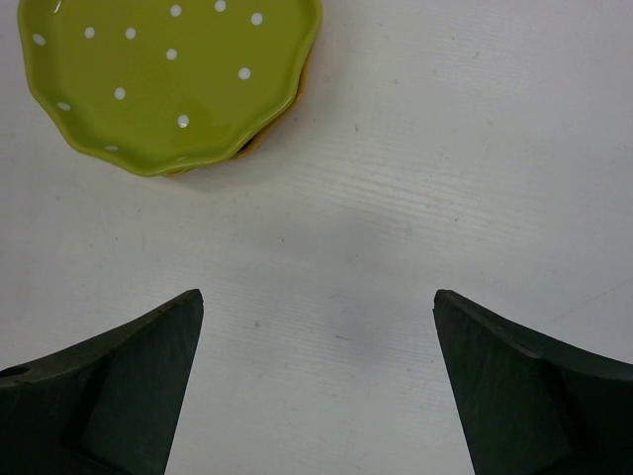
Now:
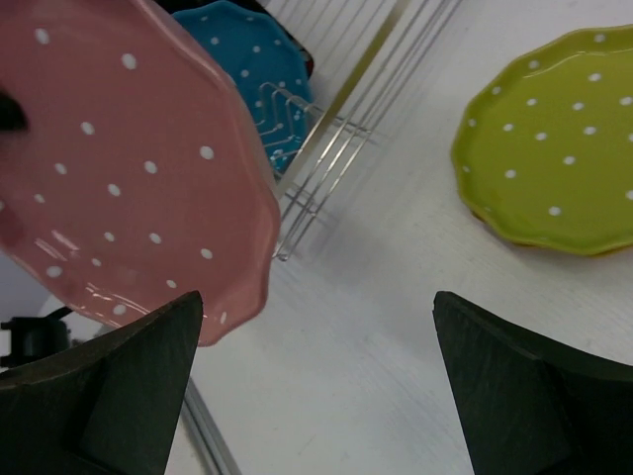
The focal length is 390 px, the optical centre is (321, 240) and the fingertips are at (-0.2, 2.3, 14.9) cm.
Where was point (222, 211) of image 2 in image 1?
out of view
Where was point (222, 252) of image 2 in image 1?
out of view
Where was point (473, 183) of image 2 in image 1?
[81, 121]
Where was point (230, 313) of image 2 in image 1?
out of view
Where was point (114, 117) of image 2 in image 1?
out of view
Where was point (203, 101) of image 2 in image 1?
out of view
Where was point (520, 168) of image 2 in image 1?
[127, 82]
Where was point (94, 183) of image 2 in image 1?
out of view
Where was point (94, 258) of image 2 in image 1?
out of view
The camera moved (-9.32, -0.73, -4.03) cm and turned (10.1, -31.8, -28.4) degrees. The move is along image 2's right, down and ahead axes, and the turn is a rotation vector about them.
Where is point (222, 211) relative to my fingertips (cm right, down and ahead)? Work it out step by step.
In image 1: out of view, so can't triangulate
Depth ≈ 18.7 cm
Right of the camera = (x − centre x) × depth ÷ focal length = (222 − 321) × 18.7 ÷ 390 = -4.7 cm
Down from the camera = (y − centre y) × depth ÷ focal length = (211 − 240) × 18.7 ÷ 390 = -1.4 cm
Offset = (right, down, depth) − fingertips = (-4.7, -1.4, 18.7) − (-0.2, 2.3, 14.9) = (-4.5, -3.7, 3.8) cm
Between the fingers? no
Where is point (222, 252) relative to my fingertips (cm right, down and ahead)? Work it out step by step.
In image 1: out of view, so can't triangulate
Depth ≈ 19.4 cm
Right of the camera = (x − centre x) × depth ÷ focal length = (222 − 321) × 19.4 ÷ 390 = -4.9 cm
Down from the camera = (y − centre y) × depth ÷ focal length = (252 − 240) × 19.4 ÷ 390 = 0.6 cm
Offset = (right, down, depth) − fingertips = (-4.9, 0.6, 19.4) − (-0.2, 2.3, 14.9) = (-4.7, -1.7, 4.5) cm
Between the fingers? no
